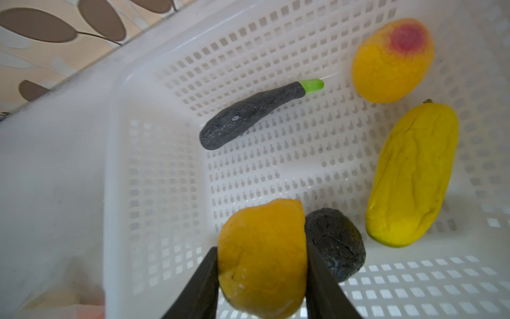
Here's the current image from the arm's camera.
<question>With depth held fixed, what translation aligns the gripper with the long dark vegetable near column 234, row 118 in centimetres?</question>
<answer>3.0 cm to the left; 2.6 cm up</answer>
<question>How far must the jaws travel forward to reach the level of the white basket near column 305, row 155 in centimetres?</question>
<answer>13.2 cm</answer>
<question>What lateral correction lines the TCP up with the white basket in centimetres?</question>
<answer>5.6 cm to the right</answer>
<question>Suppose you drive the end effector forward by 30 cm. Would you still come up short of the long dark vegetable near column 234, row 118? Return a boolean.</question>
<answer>false</answer>
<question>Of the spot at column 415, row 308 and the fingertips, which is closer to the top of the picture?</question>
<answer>the fingertips</answer>
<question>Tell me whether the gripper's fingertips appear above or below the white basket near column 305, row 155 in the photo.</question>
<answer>below</answer>
